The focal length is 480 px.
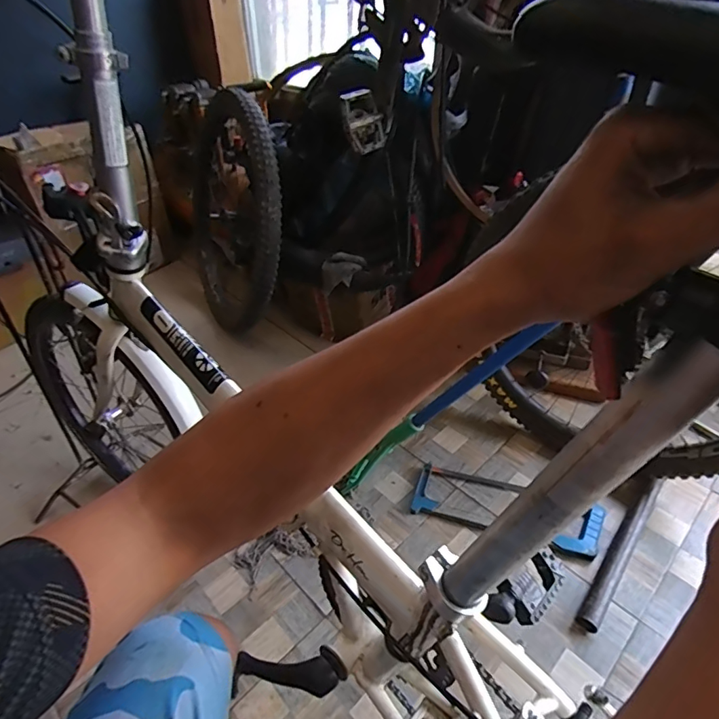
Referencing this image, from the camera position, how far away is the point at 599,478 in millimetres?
265

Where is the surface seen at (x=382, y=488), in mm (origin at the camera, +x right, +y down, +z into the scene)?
(50, 287, 1065)

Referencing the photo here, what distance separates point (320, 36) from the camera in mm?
2143

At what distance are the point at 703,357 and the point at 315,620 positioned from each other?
82.5 centimetres

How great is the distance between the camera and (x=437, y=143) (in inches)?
45.45

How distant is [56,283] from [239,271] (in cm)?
80.3

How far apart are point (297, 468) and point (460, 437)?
37.76 inches

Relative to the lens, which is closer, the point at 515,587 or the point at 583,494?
the point at 583,494

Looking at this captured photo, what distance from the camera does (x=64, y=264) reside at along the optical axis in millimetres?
774

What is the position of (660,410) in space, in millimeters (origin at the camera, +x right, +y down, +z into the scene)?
(145, 25, 231)

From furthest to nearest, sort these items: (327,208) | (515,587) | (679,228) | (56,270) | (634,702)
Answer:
(327,208) → (56,270) → (515,587) → (634,702) → (679,228)

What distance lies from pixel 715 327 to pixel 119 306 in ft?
2.20

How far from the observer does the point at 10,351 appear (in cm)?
139.4

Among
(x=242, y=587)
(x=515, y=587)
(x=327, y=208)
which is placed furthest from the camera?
(x=327, y=208)

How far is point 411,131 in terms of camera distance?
44.84 inches

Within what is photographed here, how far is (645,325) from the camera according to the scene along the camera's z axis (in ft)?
0.77

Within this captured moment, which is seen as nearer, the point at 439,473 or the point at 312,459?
the point at 312,459

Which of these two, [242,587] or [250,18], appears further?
[250,18]

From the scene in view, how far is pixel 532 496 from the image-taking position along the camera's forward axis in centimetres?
30.6

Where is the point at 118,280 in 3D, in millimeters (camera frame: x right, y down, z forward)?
(-320, -105, 637)

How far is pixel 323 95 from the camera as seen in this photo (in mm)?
1342

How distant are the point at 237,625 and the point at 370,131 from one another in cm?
91.3

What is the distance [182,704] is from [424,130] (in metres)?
1.15
